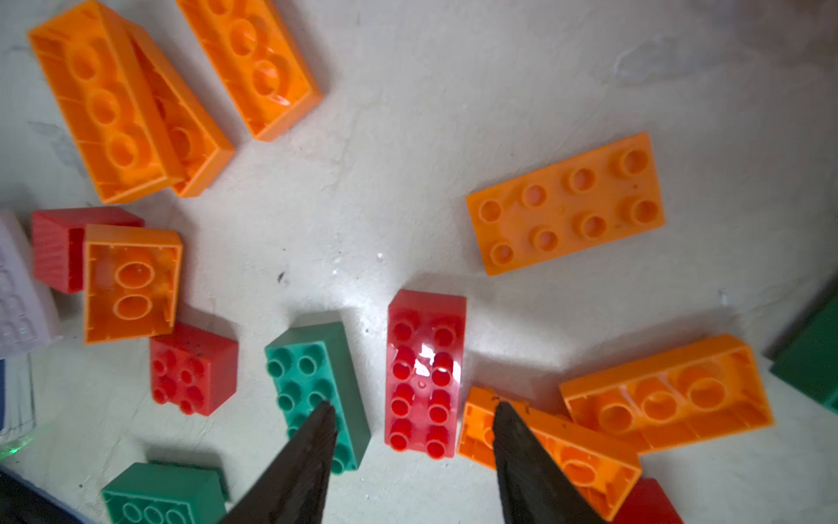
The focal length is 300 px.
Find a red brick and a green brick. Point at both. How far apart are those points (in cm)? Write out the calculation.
Red brick: pixel (424, 371), depth ≈ 12.5 cm
Green brick: pixel (312, 377), depth ≈ 13.5 cm
Offset across the image ≈ 5.1 cm
Depth offset = 13.5 − 12.5 = 1.0 cm
Total distance = √(offset across the image² + depth offset²) = √(5.1² + 1.0²) = 5.2 cm
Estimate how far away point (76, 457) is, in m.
0.211
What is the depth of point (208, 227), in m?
0.150
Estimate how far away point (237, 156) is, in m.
0.139
